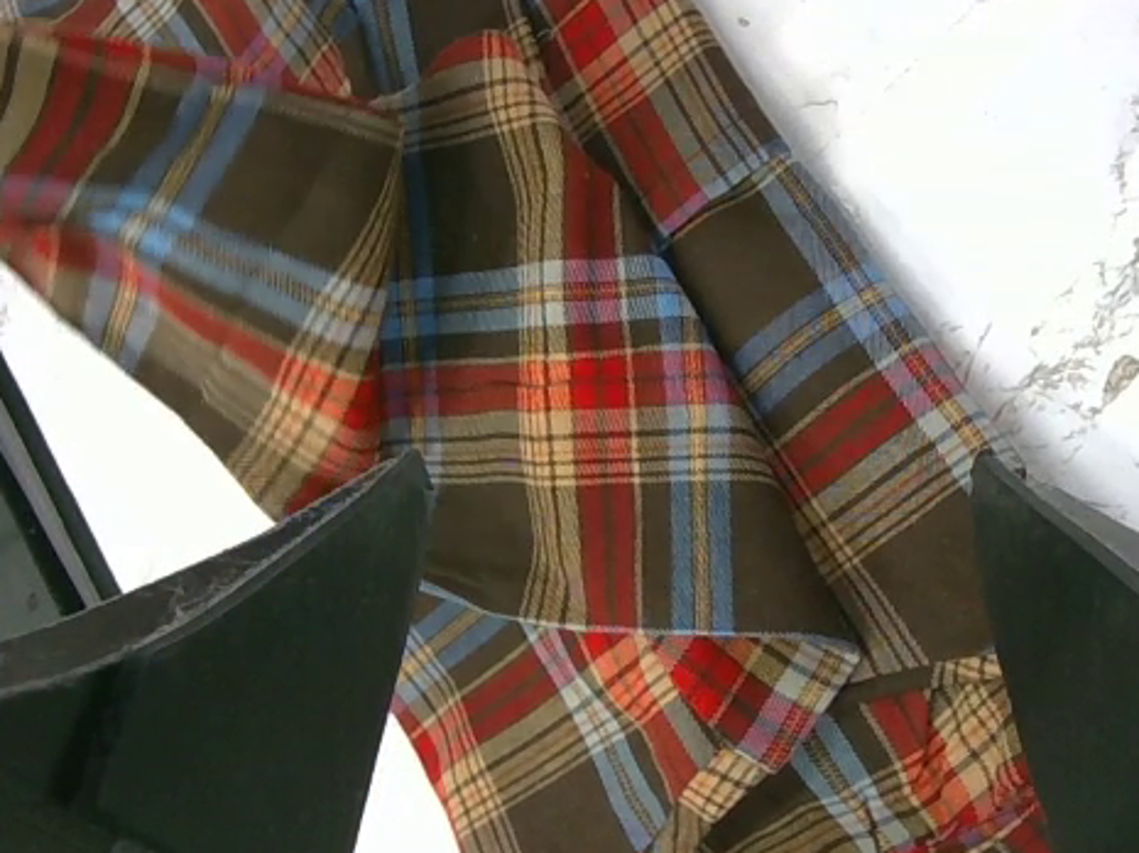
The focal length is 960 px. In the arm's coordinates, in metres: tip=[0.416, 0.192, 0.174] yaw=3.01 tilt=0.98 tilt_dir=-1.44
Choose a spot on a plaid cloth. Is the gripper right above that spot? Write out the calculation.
Plaid cloth: at (593, 378)
Spot straight below the gripper: (873, 453)
Offset right in the image ~ -0.084 m
Offset up in the image ~ 0.023 m
Image right, in the arm's axes = (cos(yaw), sin(yaw)) = (cos(3.01), sin(3.01)) = (-0.991, 0.131)
Image up, in the arm's axes = (-sin(yaw), cos(yaw)) = (-0.131, -0.991)
Move = offset right * image right + offset up * image up = -0.084 * (-0.991, 0.131) + 0.023 * (-0.131, -0.991) = (0.080, -0.034) m
New position = tip + move = (0.416, 0.192) + (0.080, -0.034) = (0.496, 0.158) m
Length of the move = sqrt(0.080**2 + (-0.034)**2) = 0.087 m
Lined up (within 0.02 m)? 0.087 >= 0.02, so no
